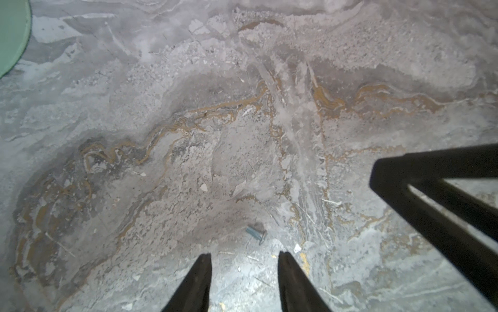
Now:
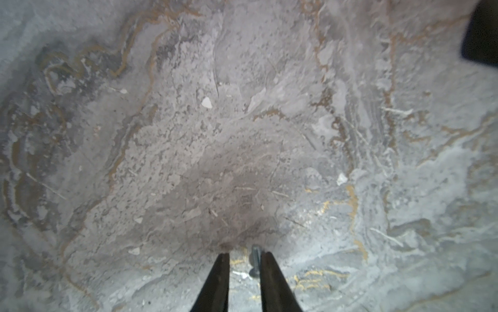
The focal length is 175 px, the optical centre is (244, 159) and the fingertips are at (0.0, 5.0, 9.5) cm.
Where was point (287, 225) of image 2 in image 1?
[257, 284]
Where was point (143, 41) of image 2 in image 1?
[163, 143]
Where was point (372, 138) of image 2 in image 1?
[317, 220]
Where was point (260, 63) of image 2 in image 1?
[243, 164]
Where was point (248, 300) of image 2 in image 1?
out of view
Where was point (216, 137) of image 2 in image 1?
[208, 212]
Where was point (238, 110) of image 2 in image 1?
[226, 194]
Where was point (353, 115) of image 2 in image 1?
[303, 202]
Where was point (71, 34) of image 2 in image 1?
[112, 133]
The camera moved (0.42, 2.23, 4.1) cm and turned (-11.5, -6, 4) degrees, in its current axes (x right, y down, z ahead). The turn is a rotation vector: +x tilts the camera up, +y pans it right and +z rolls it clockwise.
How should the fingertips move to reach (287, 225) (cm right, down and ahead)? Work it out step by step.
Same point in image 1: (257, 284)
Lens distortion: small, but non-square pixels can throw off triangulation
Depth: about 10.0 cm
Right of the camera: about 2.4 cm
Down from the camera: about 3.5 cm
Offset = (right, down, depth) - fingertips = (2.4, 3.5, 10.0) - (0.0, 5.0, 9.5) = (2.4, -1.5, 0.5) cm
Between the fingers? maybe
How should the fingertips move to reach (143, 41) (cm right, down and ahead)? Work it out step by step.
Same point in image 1: (163, 143)
Lens distortion: small, but non-square pixels can throw off triangulation
Depth: about 8.8 cm
Right of the camera: about -5.1 cm
Down from the camera: about -5.5 cm
Offset = (right, down, depth) - fingertips = (-5.1, -5.5, 8.8) - (0.0, 5.0, 9.5) = (-5.1, -10.5, -0.7) cm
Between the fingers? no
